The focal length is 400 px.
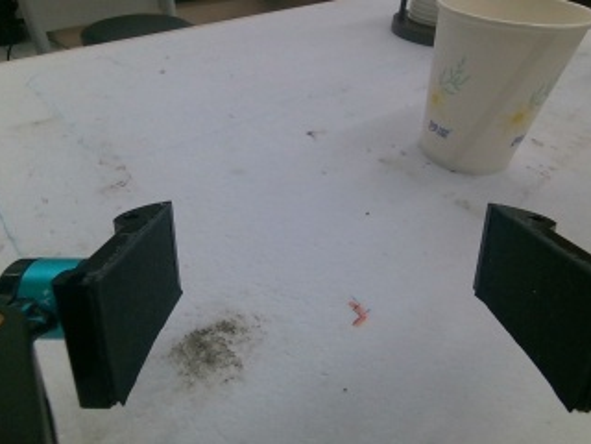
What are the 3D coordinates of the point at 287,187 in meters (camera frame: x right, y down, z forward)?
(-0.004, -0.018, 0.211)

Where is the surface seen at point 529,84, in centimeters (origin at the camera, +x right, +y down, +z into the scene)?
(11.3, -6.6, 19.3)

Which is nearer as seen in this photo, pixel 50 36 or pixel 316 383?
pixel 316 383

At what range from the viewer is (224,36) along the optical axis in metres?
0.43

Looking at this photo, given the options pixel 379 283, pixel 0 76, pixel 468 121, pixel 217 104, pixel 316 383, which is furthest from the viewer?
pixel 0 76

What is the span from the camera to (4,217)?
0.18m

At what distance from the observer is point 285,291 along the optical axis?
156mm

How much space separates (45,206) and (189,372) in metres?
0.12

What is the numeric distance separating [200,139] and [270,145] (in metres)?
0.04

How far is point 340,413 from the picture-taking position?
12.0cm

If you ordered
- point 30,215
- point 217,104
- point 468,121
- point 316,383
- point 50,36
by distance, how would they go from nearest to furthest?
point 316,383, point 30,215, point 468,121, point 217,104, point 50,36

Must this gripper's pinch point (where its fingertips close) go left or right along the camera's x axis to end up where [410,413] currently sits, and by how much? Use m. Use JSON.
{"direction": "right", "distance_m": 0.026}

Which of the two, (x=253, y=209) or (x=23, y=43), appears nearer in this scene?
(x=253, y=209)

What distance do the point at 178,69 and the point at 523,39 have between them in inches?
10.55

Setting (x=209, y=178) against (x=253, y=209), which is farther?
(x=209, y=178)

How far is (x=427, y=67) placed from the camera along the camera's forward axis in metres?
0.37

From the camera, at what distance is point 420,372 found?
13.2cm

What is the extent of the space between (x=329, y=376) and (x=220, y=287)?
2.11 inches

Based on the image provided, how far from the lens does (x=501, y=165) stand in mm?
229

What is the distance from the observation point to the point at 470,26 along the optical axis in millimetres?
184

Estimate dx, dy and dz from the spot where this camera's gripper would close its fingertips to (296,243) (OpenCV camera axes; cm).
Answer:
(-0.9, 0.3, 6.5)

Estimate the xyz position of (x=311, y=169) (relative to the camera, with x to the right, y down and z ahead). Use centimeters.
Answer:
(0.9, -3.0, 22.6)

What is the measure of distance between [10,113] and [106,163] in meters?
0.11

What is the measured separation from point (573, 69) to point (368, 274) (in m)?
0.38

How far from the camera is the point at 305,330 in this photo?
0.14m

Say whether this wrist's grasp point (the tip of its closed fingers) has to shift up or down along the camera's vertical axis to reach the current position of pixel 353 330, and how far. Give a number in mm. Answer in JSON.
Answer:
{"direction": "down", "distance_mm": 32}

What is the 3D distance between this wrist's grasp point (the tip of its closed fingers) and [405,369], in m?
0.05
